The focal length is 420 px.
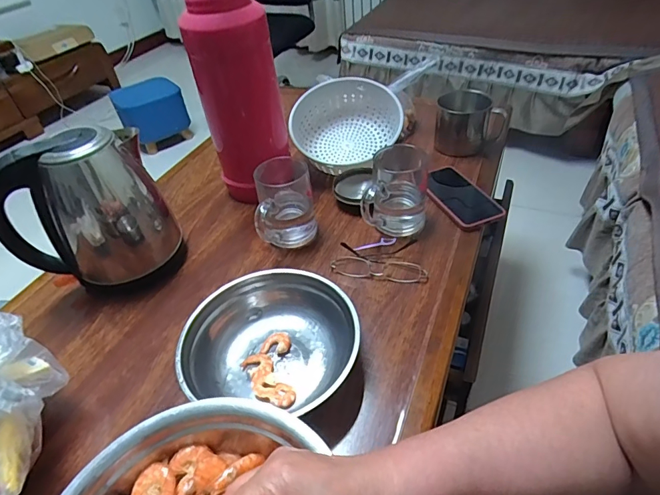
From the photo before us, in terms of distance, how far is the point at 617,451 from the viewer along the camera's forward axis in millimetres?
306

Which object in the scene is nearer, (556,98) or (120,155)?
(120,155)

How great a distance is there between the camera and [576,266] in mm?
1172

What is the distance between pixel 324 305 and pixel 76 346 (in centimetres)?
33.7

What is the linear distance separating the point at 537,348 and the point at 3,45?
103.22 inches

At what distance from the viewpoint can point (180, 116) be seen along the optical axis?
191.5cm

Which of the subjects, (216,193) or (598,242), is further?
(598,242)

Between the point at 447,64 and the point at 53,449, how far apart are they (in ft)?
5.605

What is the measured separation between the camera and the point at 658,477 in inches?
11.67

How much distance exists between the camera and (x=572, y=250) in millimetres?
1160

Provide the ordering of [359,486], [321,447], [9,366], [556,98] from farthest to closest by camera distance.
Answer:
[556,98] → [9,366] → [321,447] → [359,486]

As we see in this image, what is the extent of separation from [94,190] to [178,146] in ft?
4.938

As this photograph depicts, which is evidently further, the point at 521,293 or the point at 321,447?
the point at 521,293

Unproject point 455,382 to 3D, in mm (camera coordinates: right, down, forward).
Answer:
(213, 228, 714)

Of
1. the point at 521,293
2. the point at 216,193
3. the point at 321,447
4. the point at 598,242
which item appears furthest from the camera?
the point at 521,293

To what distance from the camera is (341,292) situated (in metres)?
0.512

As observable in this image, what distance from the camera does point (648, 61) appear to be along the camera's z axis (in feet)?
4.388

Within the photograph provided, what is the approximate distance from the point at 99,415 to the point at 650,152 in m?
1.155

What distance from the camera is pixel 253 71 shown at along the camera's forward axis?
2.150 feet

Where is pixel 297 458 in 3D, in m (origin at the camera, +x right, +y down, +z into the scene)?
(-0.022, 0.143, 0.287)

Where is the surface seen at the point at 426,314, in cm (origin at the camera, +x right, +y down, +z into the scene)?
(12.4, 8.6, 54.1)

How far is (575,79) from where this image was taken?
4.840 feet

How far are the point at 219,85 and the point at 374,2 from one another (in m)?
2.167
